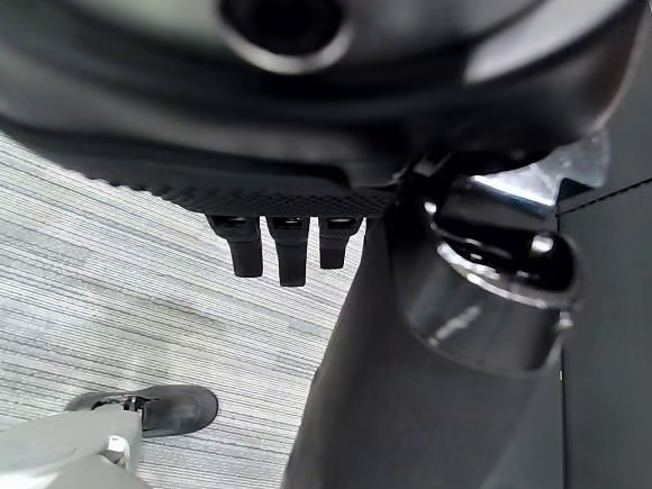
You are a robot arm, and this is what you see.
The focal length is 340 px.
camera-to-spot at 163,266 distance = 57 cm
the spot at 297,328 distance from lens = 65 cm
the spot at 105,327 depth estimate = 53 cm
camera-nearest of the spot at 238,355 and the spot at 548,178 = the spot at 548,178
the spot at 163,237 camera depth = 57 cm
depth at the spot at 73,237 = 53 cm
